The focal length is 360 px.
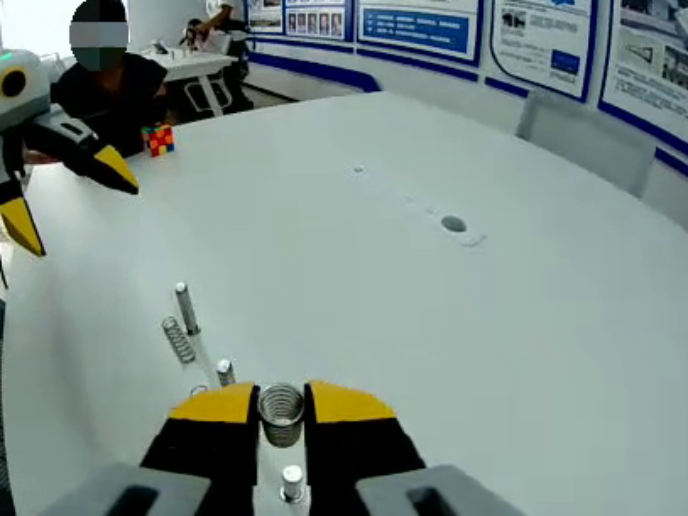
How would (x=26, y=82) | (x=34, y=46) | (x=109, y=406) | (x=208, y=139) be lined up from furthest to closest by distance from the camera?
(x=34, y=46) > (x=208, y=139) > (x=109, y=406) > (x=26, y=82)

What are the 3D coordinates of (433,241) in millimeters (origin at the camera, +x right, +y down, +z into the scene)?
(121, -21, 470)

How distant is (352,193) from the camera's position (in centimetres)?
55.9

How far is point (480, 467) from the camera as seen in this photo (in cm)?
23.3

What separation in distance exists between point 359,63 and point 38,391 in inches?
122.44

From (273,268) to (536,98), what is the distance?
90.7 centimetres

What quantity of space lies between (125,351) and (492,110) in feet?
7.638

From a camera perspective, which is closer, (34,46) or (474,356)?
(474,356)

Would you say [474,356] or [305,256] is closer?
[474,356]

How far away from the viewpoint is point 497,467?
0.761ft

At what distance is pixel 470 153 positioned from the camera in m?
0.753

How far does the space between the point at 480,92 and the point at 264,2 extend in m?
2.908

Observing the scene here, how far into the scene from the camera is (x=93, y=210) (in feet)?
1.529

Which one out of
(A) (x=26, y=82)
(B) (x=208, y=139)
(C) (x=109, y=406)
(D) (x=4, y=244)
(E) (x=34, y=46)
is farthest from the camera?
(E) (x=34, y=46)

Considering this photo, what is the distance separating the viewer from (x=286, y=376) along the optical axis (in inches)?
11.55

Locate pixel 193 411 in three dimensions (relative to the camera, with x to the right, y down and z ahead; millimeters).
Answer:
(-37, 41, 80)

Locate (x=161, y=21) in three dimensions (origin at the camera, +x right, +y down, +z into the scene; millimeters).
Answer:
(-2196, -2953, 3300)

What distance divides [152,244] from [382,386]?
13.01 inches

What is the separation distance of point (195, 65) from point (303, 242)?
2033 mm

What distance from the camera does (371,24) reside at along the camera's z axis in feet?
7.929

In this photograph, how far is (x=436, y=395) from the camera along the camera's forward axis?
0.950 feet

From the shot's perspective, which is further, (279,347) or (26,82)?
(279,347)

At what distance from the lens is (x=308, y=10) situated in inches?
112.80
